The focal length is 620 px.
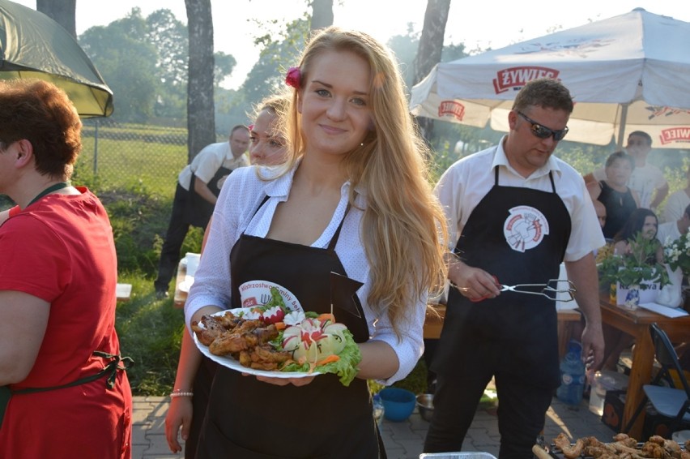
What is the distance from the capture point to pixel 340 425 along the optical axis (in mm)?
1853

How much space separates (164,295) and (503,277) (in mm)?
5148

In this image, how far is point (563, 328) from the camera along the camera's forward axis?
5.77m

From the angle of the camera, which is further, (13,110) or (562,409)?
(562,409)

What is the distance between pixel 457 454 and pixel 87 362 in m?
1.32

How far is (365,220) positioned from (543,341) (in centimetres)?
161

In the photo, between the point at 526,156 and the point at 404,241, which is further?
the point at 526,156

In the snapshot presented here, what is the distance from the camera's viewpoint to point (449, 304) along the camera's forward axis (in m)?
3.27

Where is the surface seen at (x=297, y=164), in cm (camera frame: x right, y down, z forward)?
(-16, -22, 206)

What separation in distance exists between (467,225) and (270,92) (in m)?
1.19

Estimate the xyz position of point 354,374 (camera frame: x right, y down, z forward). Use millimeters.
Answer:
(24, 373, 1600)

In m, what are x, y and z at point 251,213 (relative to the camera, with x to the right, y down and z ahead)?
(-0.29, -0.05, 1.95)

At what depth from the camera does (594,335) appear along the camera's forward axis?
3205 millimetres

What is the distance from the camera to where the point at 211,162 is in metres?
7.13

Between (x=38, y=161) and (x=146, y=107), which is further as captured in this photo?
(x=146, y=107)

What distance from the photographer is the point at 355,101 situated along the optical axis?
1838 millimetres

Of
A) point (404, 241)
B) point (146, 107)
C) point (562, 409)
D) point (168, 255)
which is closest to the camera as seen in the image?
point (404, 241)

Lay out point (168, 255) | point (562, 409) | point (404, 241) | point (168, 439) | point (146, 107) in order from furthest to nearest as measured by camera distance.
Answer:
point (146, 107), point (168, 255), point (562, 409), point (168, 439), point (404, 241)

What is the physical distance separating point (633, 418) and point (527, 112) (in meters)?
2.72

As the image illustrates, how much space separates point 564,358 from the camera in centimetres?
550

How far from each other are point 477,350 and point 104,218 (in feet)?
6.15

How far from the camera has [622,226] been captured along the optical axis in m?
6.48

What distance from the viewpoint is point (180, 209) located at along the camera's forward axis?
7.39 metres
